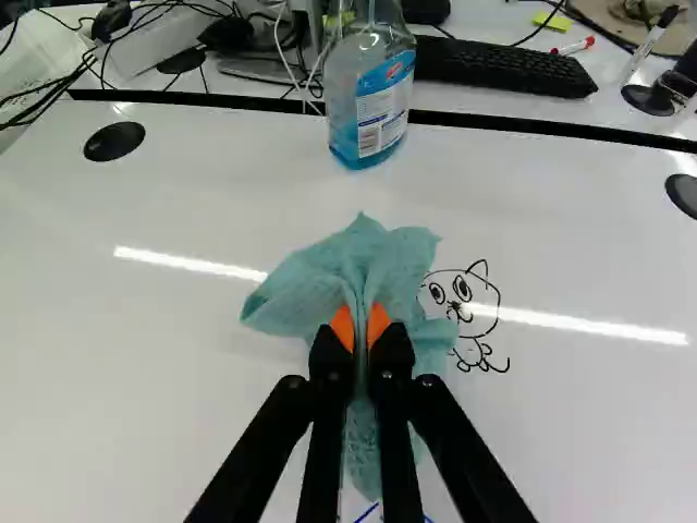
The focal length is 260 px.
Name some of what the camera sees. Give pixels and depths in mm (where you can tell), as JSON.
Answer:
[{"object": "black cartoon drawing", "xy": [465, 308], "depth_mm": 262}, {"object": "bunched green towel", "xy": [310, 286]}, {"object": "keyboard", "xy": [501, 68], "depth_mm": 406}]

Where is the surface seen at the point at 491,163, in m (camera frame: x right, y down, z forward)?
(0.184, -0.147, 0.355)

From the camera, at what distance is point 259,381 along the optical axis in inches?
9.05

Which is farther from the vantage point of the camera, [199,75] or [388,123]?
[199,75]

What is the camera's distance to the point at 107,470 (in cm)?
19.6

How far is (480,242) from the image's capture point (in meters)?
0.298

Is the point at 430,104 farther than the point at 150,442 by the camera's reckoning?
Yes

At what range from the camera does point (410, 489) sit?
0.082 meters

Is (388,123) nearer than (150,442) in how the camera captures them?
No

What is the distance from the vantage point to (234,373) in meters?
0.234

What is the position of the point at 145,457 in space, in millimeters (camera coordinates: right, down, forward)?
(-170, 149, 202)

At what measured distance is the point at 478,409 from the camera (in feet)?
0.724

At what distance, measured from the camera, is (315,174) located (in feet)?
1.135

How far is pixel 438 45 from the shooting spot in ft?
1.435

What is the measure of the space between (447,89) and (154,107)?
0.482m

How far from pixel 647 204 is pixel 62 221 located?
0.742 m

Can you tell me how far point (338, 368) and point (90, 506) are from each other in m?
0.246

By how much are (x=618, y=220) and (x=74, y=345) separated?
0.611 meters
